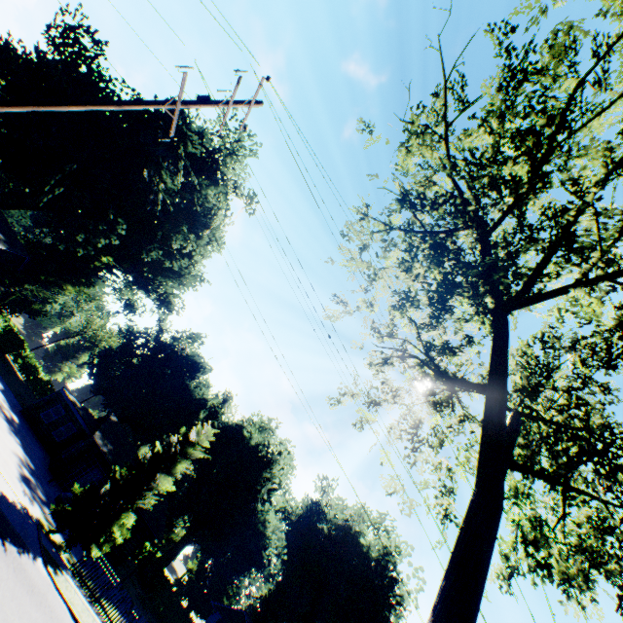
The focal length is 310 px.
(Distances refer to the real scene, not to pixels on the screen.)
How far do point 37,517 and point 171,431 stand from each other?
28.5 meters

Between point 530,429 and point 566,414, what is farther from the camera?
point 530,429

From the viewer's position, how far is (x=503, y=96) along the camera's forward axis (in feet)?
33.7

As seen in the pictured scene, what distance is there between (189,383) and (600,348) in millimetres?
50233

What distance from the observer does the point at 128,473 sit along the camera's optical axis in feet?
58.5

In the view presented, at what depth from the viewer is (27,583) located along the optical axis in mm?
10734

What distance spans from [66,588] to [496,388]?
19030mm

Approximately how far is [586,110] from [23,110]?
12.4m

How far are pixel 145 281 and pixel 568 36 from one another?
159 feet

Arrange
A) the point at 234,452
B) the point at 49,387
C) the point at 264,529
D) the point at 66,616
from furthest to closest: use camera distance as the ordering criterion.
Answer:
the point at 49,387 > the point at 234,452 > the point at 264,529 > the point at 66,616

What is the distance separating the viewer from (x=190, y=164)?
33.0m

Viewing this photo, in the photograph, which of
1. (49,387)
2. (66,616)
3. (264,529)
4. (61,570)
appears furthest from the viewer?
(49,387)

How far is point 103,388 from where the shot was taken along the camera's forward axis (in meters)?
51.8

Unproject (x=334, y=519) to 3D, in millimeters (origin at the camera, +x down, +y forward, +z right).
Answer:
(44868, 67250, 4939)

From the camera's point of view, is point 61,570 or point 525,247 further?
point 61,570

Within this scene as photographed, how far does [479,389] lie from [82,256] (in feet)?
141

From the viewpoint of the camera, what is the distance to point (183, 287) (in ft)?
154

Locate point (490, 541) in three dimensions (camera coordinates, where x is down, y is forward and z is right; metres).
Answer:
(3.87, 5.24, 3.01)

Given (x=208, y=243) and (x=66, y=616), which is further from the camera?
(x=208, y=243)

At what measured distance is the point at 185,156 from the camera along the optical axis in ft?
113

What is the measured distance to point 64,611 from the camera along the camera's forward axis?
12156 millimetres

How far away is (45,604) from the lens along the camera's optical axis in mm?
11008

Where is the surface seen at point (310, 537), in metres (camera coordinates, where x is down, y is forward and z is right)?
(43.30, 59.59, -0.28)
